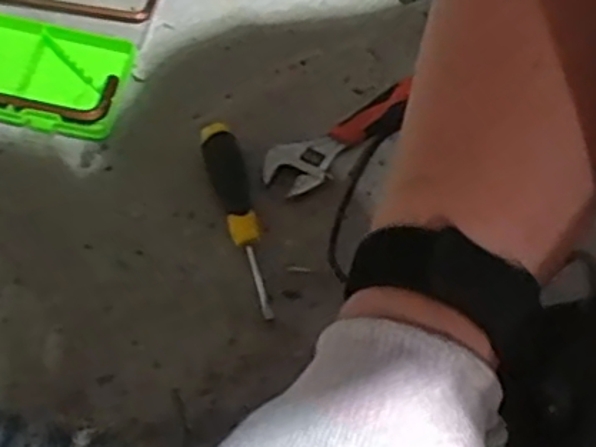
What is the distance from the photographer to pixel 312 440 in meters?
0.215

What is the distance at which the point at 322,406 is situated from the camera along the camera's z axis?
0.227 meters

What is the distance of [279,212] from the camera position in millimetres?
613

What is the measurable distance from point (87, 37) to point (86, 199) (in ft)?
0.493

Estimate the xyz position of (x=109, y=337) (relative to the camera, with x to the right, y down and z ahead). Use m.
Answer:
(-0.133, 0.081, 0.557)

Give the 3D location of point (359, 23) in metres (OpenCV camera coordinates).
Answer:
(0.055, -0.179, 0.721)

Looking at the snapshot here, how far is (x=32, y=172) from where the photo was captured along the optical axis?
0.610 meters

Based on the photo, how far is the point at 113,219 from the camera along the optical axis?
60.1cm

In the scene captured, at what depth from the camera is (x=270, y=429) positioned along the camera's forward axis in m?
0.224

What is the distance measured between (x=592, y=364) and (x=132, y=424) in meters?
0.342

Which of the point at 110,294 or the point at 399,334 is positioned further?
the point at 110,294

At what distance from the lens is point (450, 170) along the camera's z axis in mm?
270

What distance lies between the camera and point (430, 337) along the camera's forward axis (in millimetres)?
237

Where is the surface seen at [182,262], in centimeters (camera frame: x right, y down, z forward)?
(-8.6, 2.9, 59.4)

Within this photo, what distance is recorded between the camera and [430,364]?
0.766 ft

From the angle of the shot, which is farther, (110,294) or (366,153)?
(366,153)

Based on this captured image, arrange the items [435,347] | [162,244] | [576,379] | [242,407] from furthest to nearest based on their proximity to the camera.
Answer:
[162,244], [242,407], [576,379], [435,347]

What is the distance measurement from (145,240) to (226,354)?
0.110 metres

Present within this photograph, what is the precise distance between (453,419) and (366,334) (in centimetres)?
3.5

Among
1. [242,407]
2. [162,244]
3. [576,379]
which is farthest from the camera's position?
[162,244]

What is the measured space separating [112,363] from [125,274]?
70 millimetres

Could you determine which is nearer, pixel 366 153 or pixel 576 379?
pixel 576 379

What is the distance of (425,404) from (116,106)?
479 millimetres
